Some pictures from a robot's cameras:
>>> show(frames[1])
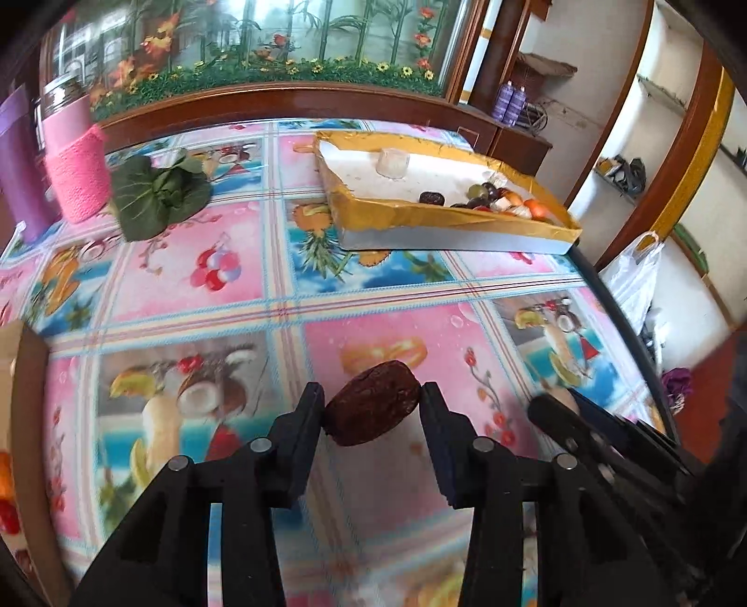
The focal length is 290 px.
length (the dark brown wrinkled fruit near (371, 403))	4.4 centimeters
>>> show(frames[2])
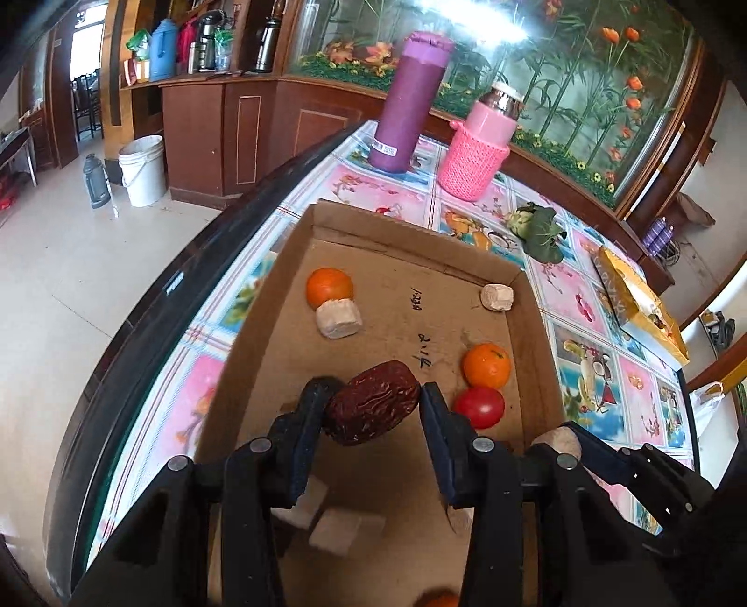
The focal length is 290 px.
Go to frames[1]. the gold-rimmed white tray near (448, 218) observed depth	20.6 centimeters
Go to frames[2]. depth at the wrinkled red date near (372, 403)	10.9 centimeters
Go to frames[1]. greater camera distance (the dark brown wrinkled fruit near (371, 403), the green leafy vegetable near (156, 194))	the green leafy vegetable
